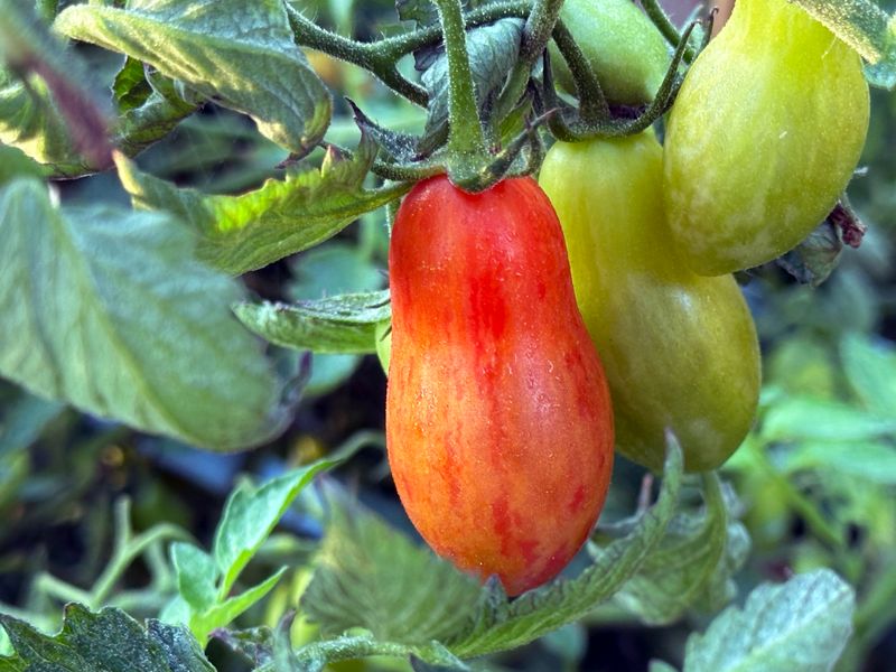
### Camera distance of the green leaf at (268,211) in cm? Answer in a sentence.
The green leaf at (268,211) sits 30.1 centimeters from the camera.

### Camera distance of the green tomato at (653,307) in cm? Answer in a sentence.
The green tomato at (653,307) sits 33.9 centimeters from the camera.

### Camera distance of the ripening tomato with orange streaks at (494,384) in cm? Answer in a sentence.
The ripening tomato with orange streaks at (494,384) sits 30.8 centimeters from the camera.

### Before I pick it up, is the ripening tomato with orange streaks at (494,384) wider than 9.5 centimeters? Write 1 for yes and 0 for no.
0

